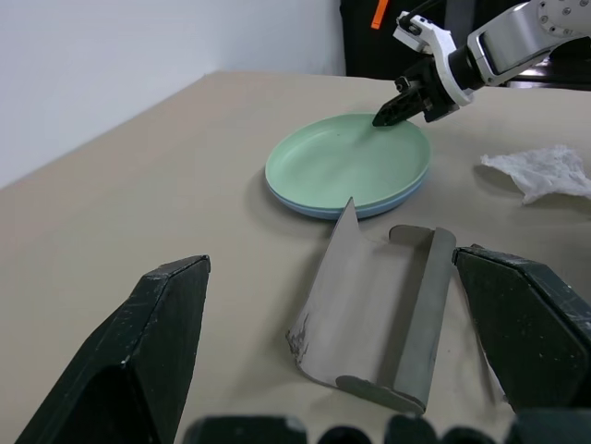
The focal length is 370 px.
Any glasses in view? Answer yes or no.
No.
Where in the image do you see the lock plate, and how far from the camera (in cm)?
I'd need a view that shows the lock plate, and this one doesn't.
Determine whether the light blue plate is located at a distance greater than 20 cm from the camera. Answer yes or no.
Yes.
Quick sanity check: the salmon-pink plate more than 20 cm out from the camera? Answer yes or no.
I can't find the salmon-pink plate in this picture.
